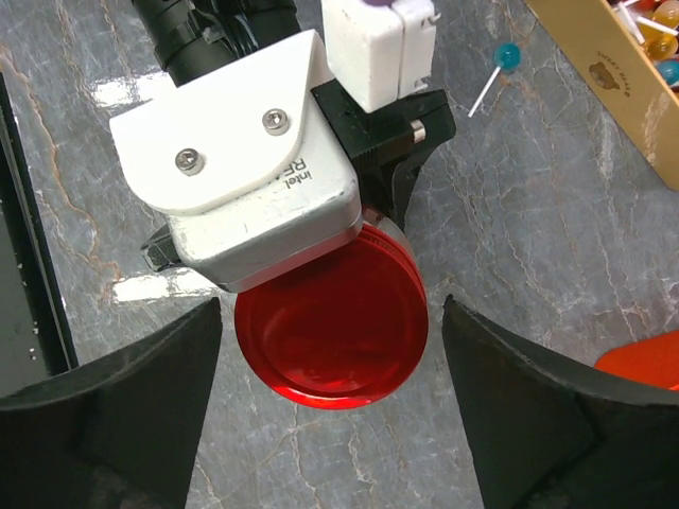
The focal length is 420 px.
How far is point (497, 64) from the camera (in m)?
0.243
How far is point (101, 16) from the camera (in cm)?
24.0
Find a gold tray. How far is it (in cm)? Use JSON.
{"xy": [626, 74], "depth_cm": 21.7}
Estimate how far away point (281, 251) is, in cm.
9.4
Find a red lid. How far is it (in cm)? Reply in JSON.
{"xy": [331, 329], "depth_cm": 13.3}
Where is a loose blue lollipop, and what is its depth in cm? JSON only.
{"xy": [507, 55], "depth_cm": 23.6}
